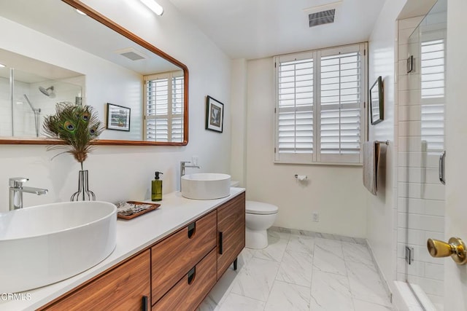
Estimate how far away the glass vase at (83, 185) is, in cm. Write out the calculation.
Edge pixels: (83, 169), (83, 200)
Physical span ≈ 15.5 cm
Span in the image = 200 - 169 = 31 px
Focal length ≈ 230 px
Distance = focal length * physical span / span in the image = 230 * 15.5 / 31 = 115.0 cm
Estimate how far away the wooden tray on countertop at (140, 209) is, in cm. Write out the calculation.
Edge pixels: (116, 205), (160, 205)
Physical span ≈ 24.3 cm
Span in the image = 160 - 116 = 44 px
Distance = focal length * physical span / span in the image = 230 * 24.3 / 44 = 127.0 cm
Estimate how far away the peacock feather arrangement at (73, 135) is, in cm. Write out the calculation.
Edge pixels: (81, 105), (53, 157)
Physical span ≈ 27.9 cm
Span in the image = sqrt((81 - 53)^2 + (157 - 105)^2) = 59 px
Distance = focal length * physical span / span in the image = 230 * 27.9 / 59 = 108.8 cm
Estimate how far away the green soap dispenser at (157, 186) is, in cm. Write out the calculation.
Edge pixels: (156, 171), (156, 201)
Physical span ≈ 20.8 cm
Span in the image = 201 - 171 = 30 px
Distance = focal length * physical span / span in the image = 230 * 20.8 / 30 = 159.5 cm
